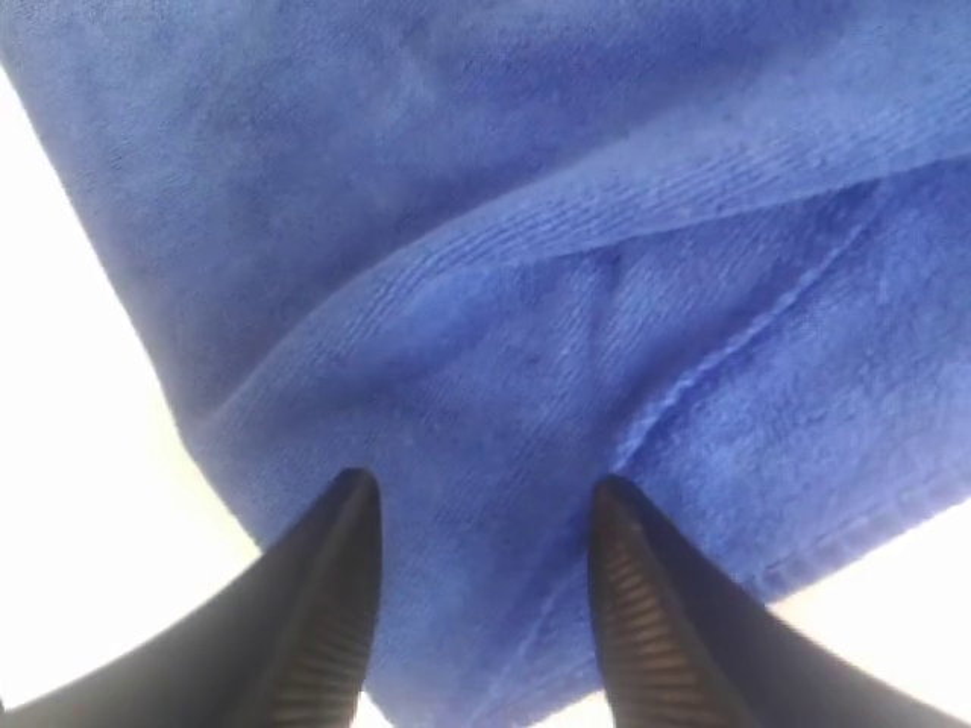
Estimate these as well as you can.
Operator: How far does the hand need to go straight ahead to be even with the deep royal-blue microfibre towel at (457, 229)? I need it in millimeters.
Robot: 14
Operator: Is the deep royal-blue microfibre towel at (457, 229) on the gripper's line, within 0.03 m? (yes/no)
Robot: No
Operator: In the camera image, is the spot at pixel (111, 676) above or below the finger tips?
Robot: Below
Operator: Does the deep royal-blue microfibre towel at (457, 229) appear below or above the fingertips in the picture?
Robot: Above
